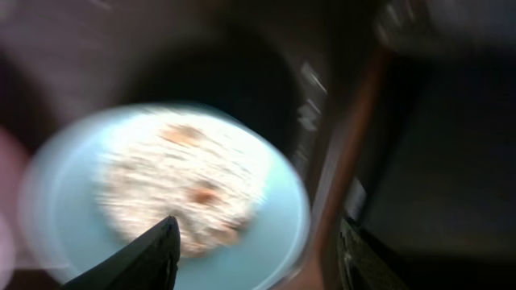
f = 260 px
[request] How far forward is the light blue bowl seen at x=65, y=184, measured from the fingertips along where the gripper points?
[reply] 50 mm
[request] How far do the fingertips need to slide left or right to match up with the light blue bowl seen at x=65, y=184?
[reply] left: 107 mm
